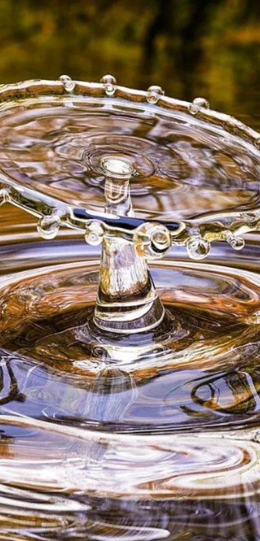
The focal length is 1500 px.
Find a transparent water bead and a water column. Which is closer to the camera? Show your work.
Transparent water bead: at (151, 241), depth: about 18.9 cm
Water column: at (124, 265), depth: about 21.7 cm
Compare the depths: 18.9 < 21.7
Closer to the camera: transparent water bead
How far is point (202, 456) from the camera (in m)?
0.185
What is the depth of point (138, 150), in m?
0.225
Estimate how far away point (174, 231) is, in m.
0.192
